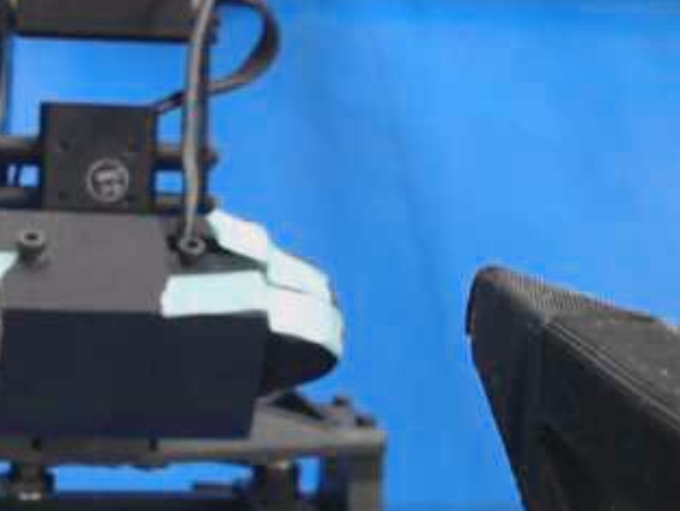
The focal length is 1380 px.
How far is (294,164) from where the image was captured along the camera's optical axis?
562 millimetres

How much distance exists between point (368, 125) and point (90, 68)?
4.77 inches

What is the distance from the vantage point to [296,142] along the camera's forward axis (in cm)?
57.0

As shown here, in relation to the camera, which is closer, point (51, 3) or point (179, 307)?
point (179, 307)

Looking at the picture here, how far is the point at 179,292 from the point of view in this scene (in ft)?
0.778

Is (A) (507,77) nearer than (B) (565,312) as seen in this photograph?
No

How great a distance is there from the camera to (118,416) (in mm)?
245

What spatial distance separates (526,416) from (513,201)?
424 mm

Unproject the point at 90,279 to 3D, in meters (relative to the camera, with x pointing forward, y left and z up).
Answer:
(0.237, 0.043, -0.004)

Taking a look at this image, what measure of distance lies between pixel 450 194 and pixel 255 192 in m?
0.079

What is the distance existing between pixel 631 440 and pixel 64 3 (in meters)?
0.216

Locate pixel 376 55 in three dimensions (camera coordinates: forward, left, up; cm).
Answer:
(61.5, -1.6, 8.8)

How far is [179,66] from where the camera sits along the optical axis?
602 millimetres

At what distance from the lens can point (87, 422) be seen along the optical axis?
24.4 cm

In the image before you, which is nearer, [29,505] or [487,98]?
[29,505]

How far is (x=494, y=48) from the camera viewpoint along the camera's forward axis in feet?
2.065

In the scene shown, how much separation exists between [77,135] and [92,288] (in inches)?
1.96

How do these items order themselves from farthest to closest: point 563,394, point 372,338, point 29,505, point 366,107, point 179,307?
1. point 366,107
2. point 372,338
3. point 29,505
4. point 179,307
5. point 563,394

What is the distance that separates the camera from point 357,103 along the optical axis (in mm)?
593

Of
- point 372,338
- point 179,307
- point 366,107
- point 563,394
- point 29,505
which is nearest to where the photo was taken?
point 563,394

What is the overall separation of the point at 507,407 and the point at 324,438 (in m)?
0.136

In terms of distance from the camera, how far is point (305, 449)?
0.282 meters

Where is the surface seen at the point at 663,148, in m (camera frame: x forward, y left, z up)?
(0.597, -0.136, 0.045)
